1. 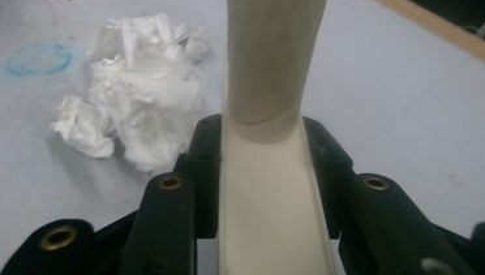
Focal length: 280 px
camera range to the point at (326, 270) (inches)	3
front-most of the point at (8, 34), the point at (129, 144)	point at (129, 144)
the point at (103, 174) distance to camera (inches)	7
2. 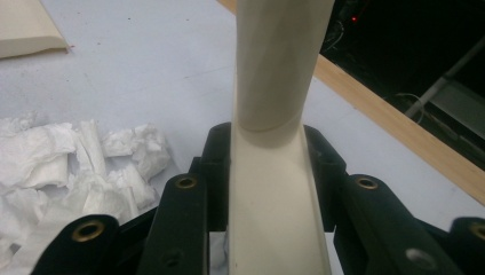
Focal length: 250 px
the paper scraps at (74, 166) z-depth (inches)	6
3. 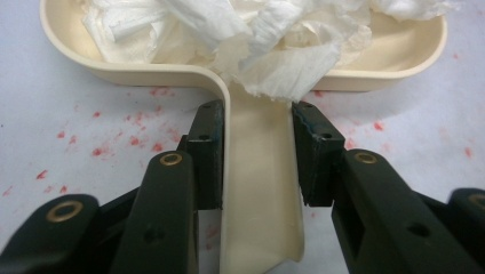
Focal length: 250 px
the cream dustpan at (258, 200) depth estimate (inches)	4
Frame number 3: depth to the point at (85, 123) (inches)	4
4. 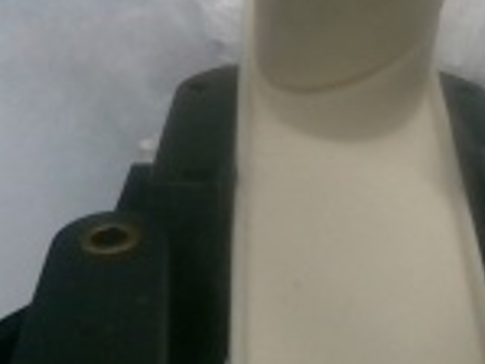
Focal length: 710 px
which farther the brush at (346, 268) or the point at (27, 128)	point at (27, 128)
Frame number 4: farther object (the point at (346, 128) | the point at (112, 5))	point at (112, 5)
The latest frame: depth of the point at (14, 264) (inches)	7
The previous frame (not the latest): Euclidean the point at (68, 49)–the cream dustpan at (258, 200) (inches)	3
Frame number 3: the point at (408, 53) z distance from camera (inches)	4
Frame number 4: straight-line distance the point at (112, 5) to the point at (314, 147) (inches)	6
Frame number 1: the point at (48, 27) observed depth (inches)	10
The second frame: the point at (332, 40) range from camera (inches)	65
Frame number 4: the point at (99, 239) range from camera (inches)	3
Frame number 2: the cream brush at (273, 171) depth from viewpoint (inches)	3
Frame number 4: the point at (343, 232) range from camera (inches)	3
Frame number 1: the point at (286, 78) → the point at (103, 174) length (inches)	6
